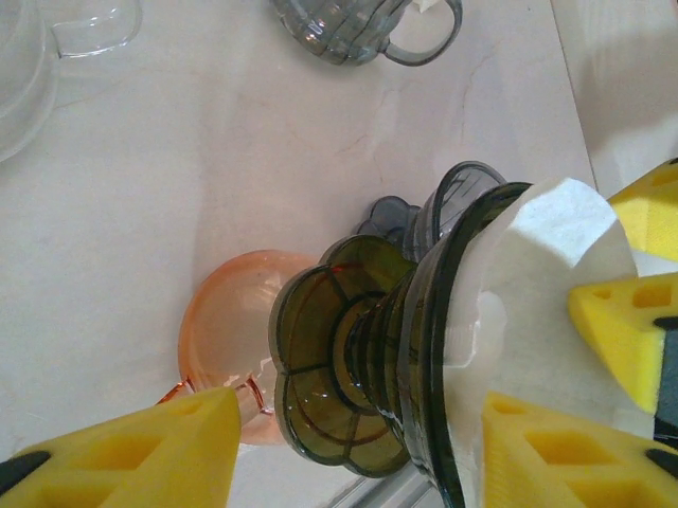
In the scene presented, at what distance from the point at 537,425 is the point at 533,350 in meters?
0.060

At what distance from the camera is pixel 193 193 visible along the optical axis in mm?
230

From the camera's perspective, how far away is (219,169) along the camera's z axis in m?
0.242

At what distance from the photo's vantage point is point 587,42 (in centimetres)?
62.0

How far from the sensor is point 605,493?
5.8cm

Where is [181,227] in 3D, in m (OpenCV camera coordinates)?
(-0.085, -0.014, 0.224)

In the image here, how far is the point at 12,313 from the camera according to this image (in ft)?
0.570

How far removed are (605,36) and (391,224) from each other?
0.546 m

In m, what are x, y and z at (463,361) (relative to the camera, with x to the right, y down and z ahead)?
(0.025, 0.022, 0.085)

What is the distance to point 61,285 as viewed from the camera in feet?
0.610

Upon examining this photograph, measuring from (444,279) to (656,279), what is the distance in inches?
3.05

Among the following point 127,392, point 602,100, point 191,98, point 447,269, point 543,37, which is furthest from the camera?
point 602,100

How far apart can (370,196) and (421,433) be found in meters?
0.238

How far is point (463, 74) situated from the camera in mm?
425

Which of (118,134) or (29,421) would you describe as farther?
(118,134)

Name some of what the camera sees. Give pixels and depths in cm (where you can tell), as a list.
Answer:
- coffee filter (540, 266)
- orange cup (228, 319): 22.6 cm
- dark dripper (350, 350): 15.8 cm

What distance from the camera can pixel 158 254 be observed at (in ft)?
0.702

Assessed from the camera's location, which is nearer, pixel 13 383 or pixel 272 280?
pixel 13 383
